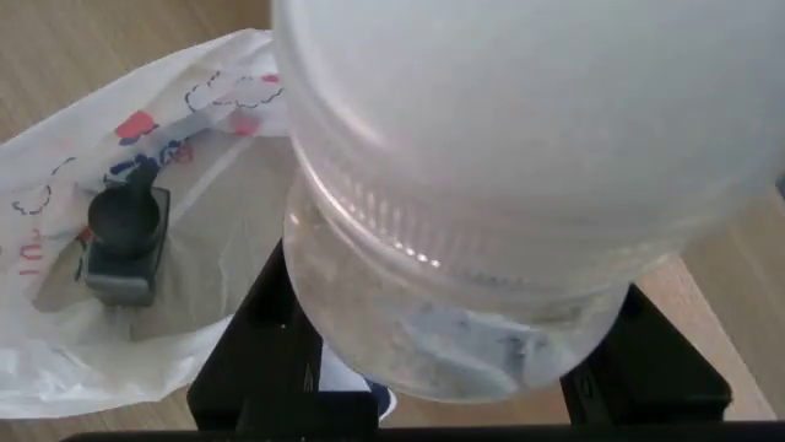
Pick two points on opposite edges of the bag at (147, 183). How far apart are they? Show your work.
Actual size ~ 22.3 cm
Edge pixels: (147, 65), (147, 400)
Apparent size = 400 - 65 = 335 px
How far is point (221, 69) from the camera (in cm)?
30.5
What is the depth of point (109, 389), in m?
0.23
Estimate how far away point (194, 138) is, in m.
0.36
